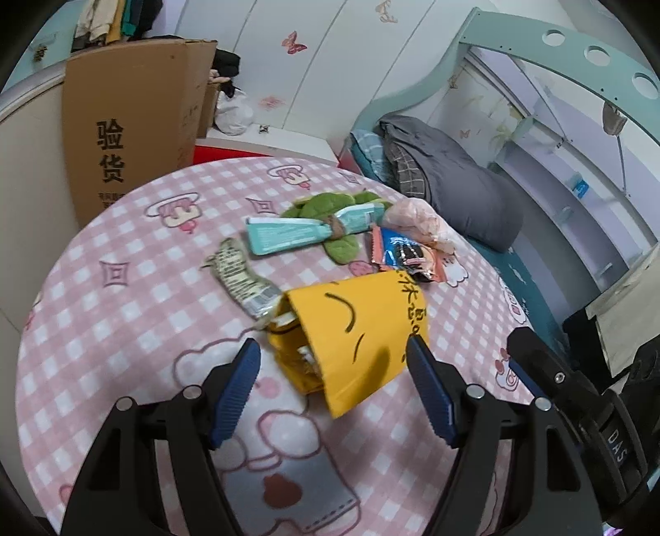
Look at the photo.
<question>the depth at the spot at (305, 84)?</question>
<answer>1028 mm</answer>
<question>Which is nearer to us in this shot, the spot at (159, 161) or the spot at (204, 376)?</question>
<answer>the spot at (204, 376)</answer>
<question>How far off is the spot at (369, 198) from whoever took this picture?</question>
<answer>273 mm</answer>
